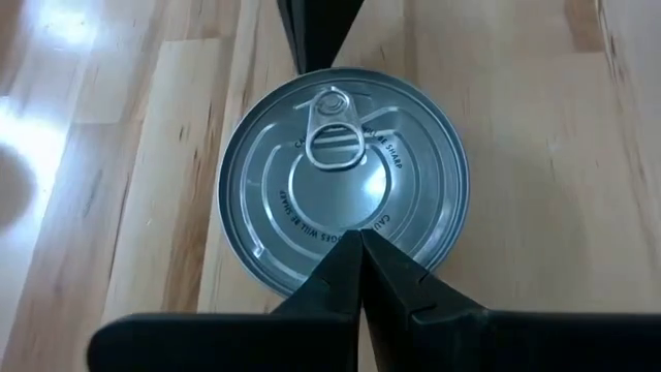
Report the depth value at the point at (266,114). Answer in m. About 0.120 meters.
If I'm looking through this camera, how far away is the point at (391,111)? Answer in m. It's roughly 0.118 meters from the lens.
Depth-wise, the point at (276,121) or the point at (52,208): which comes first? Should be the point at (276,121).
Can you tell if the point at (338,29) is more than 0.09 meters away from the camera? yep
